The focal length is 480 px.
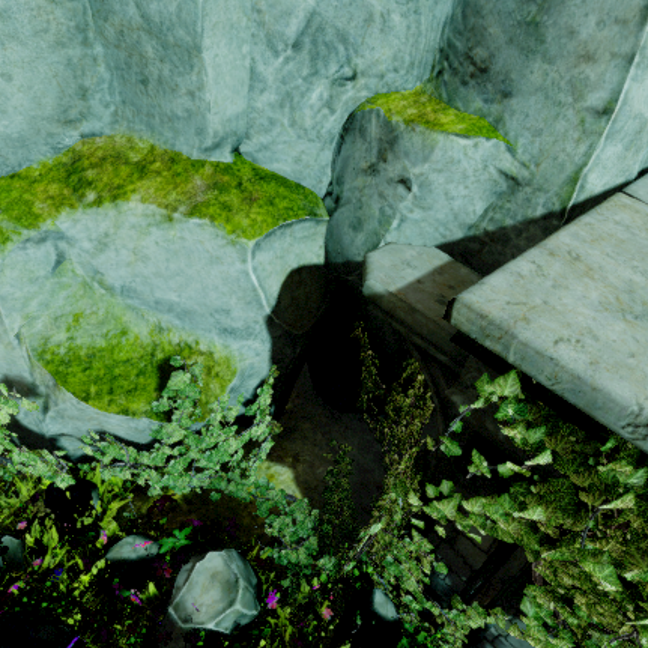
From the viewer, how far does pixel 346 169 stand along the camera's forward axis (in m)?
4.80

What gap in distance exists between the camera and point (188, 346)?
5088 millimetres

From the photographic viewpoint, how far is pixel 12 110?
4427mm

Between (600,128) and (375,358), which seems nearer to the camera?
(600,128)

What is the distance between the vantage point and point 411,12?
13.7 feet

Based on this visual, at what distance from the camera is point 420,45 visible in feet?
14.3

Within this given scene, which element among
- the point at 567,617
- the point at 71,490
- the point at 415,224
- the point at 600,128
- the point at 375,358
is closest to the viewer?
the point at 567,617

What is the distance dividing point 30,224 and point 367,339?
3733 millimetres

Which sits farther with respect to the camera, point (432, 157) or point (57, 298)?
point (57, 298)

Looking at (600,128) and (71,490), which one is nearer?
(600,128)

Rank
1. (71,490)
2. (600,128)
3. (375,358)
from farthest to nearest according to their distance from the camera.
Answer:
1. (375,358)
2. (71,490)
3. (600,128)

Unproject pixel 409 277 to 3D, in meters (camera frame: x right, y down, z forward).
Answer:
(0.63, -0.32, 3.50)

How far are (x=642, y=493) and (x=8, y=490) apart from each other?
219 inches

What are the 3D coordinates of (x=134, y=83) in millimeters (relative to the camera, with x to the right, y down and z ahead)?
(-1569, -1994, 4539)

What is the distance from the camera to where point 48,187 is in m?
4.63

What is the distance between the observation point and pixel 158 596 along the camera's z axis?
172 inches

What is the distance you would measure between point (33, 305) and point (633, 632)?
16.6 ft

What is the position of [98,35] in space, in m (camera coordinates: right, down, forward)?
(-1.79, -2.29, 4.41)

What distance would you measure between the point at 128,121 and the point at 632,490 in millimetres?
4920

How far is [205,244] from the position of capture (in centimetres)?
452

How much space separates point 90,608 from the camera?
13.6ft

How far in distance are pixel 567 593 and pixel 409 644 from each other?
7.94ft

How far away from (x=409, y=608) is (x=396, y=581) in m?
0.47
